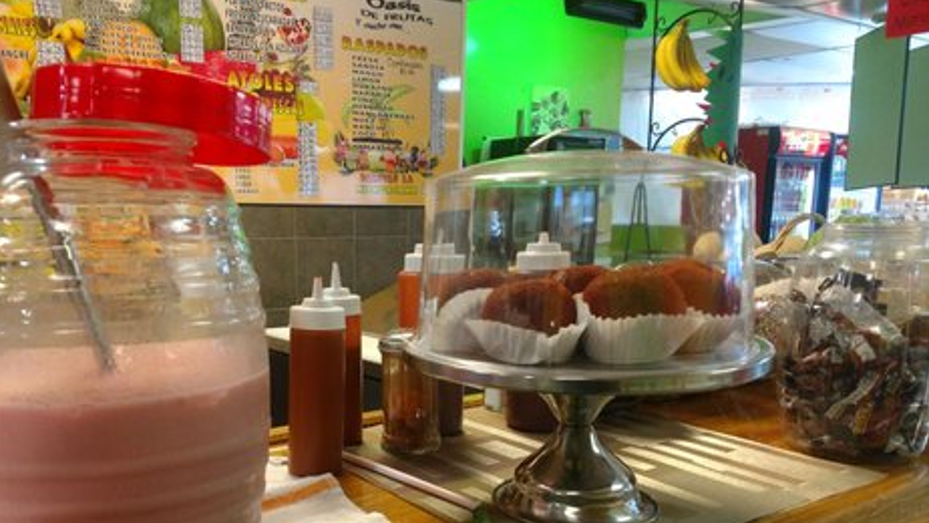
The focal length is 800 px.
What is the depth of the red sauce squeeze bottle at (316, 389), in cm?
88.8
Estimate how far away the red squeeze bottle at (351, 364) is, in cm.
100.6
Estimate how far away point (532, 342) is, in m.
0.793
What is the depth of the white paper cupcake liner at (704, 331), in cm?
84.2
